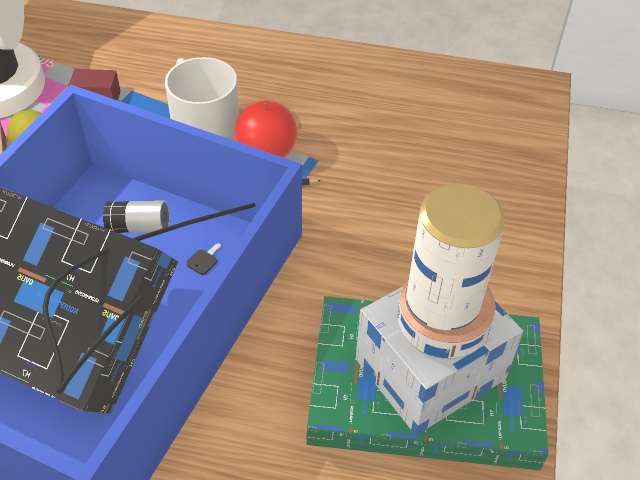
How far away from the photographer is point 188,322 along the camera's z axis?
778 millimetres

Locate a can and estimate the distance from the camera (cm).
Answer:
(453, 255), 64.7 cm

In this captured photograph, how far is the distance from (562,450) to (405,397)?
0.867m

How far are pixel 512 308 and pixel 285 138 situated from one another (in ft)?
1.112

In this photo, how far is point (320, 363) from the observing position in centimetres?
85.2

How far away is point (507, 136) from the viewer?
1.118 metres

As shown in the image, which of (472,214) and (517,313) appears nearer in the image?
(472,214)

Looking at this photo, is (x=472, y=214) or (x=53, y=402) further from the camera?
(x=53, y=402)

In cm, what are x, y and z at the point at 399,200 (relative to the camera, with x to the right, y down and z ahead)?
(9.8, -4.9, 104.2)

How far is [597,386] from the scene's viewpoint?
1.620 meters

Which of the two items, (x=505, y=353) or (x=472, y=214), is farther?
(x=505, y=353)

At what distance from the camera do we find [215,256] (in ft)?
3.205

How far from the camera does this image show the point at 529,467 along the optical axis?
2.681ft

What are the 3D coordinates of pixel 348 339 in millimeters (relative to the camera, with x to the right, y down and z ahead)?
(29, 103, 871)

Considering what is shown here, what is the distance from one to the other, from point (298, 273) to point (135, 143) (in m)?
0.248

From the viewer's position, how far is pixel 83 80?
1119mm

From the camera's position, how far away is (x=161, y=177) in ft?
3.358

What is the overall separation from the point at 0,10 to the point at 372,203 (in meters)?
0.511
